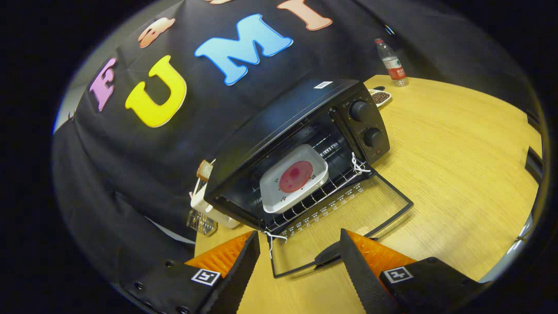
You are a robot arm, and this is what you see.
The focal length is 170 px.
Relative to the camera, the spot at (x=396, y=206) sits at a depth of 0.21 m.
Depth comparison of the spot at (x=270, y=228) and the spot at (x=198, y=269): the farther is the spot at (x=270, y=228).
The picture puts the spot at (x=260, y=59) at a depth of 0.57 m.
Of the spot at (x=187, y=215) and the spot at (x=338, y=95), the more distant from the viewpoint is the spot at (x=187, y=215).
